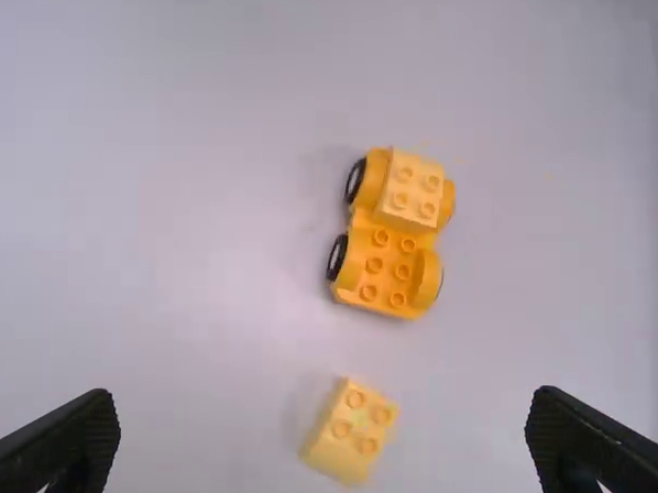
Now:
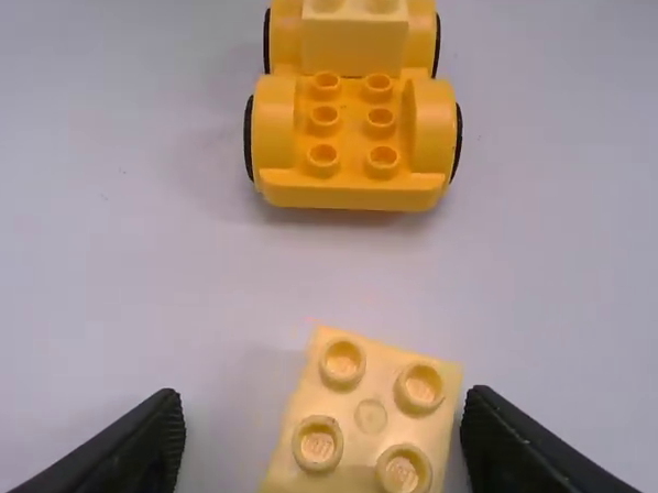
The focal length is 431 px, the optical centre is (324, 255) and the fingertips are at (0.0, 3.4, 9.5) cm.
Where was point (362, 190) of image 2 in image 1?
[383, 311]
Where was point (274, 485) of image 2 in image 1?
[325, 439]
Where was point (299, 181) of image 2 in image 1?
[355, 299]
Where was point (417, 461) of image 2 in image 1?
[374, 442]
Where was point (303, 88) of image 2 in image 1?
[369, 238]
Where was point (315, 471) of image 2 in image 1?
[338, 437]
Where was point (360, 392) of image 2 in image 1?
[360, 411]
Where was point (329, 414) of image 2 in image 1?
[349, 419]
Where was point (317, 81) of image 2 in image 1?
[377, 236]
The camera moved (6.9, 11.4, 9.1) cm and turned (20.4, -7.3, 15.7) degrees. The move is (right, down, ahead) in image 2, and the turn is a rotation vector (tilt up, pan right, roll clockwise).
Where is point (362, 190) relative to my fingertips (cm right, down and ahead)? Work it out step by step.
In image 1: (383, 311)
Lens distortion: small
Corrected for the turn = (383, 311) rotated by (-20.4, 7.3, -15.7) degrees = (488, 454)
Shift in y = 454 - 190 = 264 px
Pixels from centre = 454 - 255 = 199 px
Depth = (focal length * move down - pixels from centre * move ahead) / shift = (431 * 11.4 - 199 * 9.1) / 264 = (4913.4 - 1810.9) / 264 = 3102.5 / 264 = 11.8 cm
Right of the camera = (x - centre x) * depth / focal length = (362 - 324) * 11.8 / 431 = 1.0 cm
Down from the camera = (y - centre y) * depth / focal length = (190 - 255) * 11.8 / 431 = -1.8 cm
Offset = (right, down, depth) - fingertips = (1.0, -1.8, 11.8) - (0.0, 3.4, 9.5) = (1.0, -5.2, 2.3) cm
Between the fingers? no
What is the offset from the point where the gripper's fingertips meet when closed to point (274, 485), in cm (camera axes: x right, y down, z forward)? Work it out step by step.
In image 1: (325, 439)
Lens distortion: small
Corrected for the turn = (325, 439) rotated by (-20.4, 7.3, -15.7) degrees = (477, 649)
Shift in x = 477 - 274 = 203 px
Pixels from centre = 477 - 324 = 153 px
Depth = (focal length * move right - pixels from centre * move ahead) / shift = (431 * 6.9 - 153 * 9.1) / 203 = (2973.9 - 1392.3) / 203 = 1581.6 / 203 = 7.8 cm
Right of the camera = (x - centre x) * depth / focal length = (274 - 324) * 7.8 / 431 = -0.9 cm
Down from the camera = (y - centre y) * depth / focal length = (485 - 255) * 7.8 / 431 = 4.2 cm
Offset = (right, down, depth) - fingertips = (-0.9, 4.2, 7.8) - (0.0, 3.4, 9.5) = (-0.9, 0.8, -1.7) cm
Between the fingers? yes
